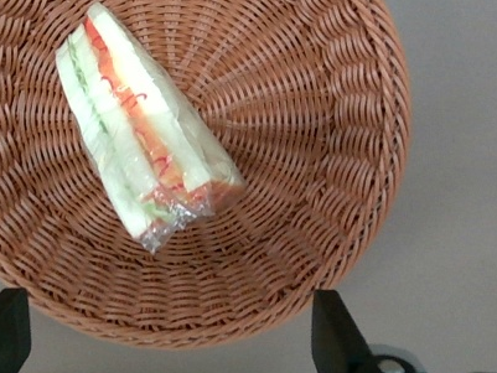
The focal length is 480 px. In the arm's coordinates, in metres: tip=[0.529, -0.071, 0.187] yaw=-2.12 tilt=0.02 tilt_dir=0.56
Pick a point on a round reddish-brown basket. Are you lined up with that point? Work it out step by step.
Round reddish-brown basket: pixel (265, 21)
Where the gripper would land: (197, 174)
Gap right in the image ≈ 0.047 m
Gap up in the image ≈ 0.106 m
Image right, in the arm's axes = (cos(yaw), sin(yaw)) = (cos(-2.12), sin(-2.12)) = (-0.522, -0.853)
Image up, in the arm's axes = (-sin(yaw), cos(yaw)) = (0.853, -0.522)
Move = gap right · image right + gap up · image up = 0.047 · (-0.522, -0.853) + 0.106 · (0.853, -0.522) = (0.066, -0.095) m
Goal = tip + move = (0.529, -0.071) + (0.066, -0.095) = (0.595, -0.166) m
Distance to move = √(0.066² + (-0.095)²) = 0.116 m
Lined up (within 0.02 m)? 0.116 ≥ 0.02, so no
